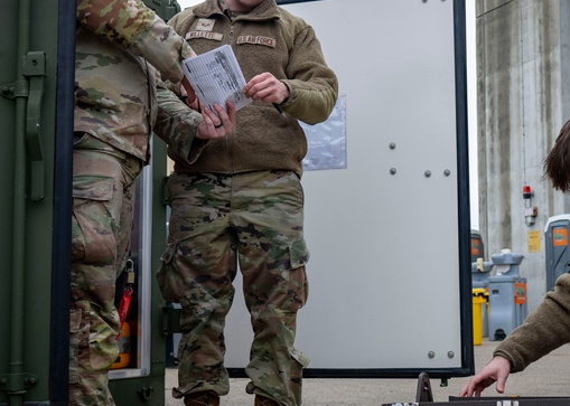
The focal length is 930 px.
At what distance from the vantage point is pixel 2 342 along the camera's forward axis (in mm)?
2366

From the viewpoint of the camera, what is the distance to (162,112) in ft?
10.2

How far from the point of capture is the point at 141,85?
2777mm

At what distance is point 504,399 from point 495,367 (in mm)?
328

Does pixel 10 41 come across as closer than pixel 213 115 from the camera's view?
Yes

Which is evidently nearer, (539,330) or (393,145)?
(539,330)

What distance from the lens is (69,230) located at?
2.43 meters

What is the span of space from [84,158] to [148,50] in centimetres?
36

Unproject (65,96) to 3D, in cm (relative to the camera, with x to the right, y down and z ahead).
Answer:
(-56, -27, 242)

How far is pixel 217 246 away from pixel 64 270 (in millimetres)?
748

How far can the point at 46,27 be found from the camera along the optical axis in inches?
95.3

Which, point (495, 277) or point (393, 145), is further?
point (495, 277)

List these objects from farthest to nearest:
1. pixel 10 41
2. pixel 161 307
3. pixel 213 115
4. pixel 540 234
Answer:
1. pixel 540 234
2. pixel 161 307
3. pixel 213 115
4. pixel 10 41

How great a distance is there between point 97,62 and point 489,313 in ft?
37.7

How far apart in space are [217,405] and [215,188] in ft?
2.31

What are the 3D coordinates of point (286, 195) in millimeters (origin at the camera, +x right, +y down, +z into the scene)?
(5, -27, 3132)

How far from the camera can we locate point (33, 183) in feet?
7.80

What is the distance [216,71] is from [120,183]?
0.46m

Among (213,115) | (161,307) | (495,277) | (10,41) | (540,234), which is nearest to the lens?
(10,41)

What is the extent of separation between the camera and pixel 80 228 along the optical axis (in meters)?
2.52

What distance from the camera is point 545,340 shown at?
251cm

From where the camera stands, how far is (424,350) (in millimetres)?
3876

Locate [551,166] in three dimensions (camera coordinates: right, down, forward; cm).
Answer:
(70, -10, 243)
